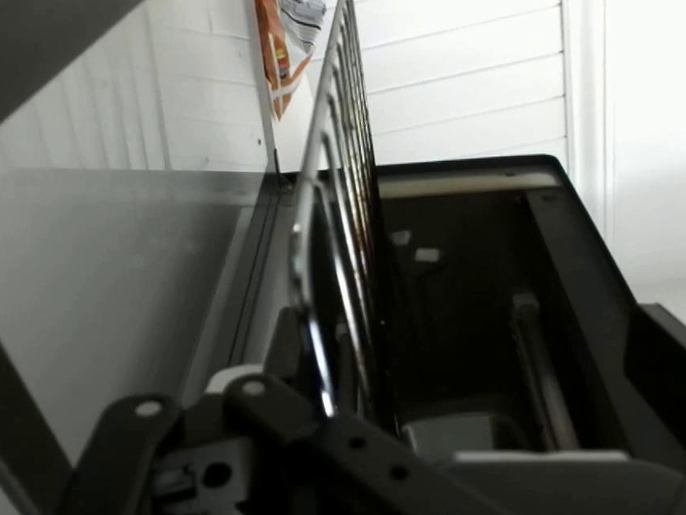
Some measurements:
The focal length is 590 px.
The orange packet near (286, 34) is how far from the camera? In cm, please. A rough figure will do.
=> 41 centimeters
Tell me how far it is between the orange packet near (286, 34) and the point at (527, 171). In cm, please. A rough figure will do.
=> 19 centimeters
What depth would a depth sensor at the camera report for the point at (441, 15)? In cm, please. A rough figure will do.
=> 104 centimeters
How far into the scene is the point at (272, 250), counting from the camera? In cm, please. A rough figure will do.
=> 34 centimeters
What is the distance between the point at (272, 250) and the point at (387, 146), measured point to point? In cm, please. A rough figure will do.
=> 89 centimeters
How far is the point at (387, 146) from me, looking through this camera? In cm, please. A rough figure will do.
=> 119 centimeters
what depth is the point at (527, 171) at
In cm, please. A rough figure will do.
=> 38 centimeters
